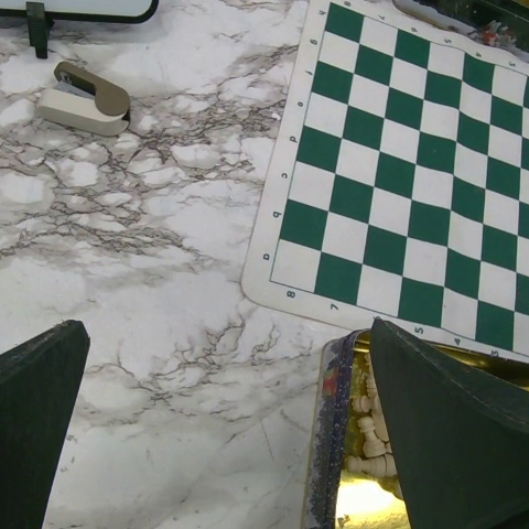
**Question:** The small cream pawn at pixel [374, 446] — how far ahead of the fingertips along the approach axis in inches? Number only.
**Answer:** 1.6

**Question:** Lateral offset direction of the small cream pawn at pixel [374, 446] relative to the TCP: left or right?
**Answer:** right

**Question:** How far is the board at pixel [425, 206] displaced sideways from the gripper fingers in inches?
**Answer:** 6.5 right

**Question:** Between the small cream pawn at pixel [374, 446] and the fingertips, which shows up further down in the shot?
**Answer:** the small cream pawn at pixel [374, 446]

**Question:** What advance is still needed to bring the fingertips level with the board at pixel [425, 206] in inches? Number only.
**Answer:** 9.3

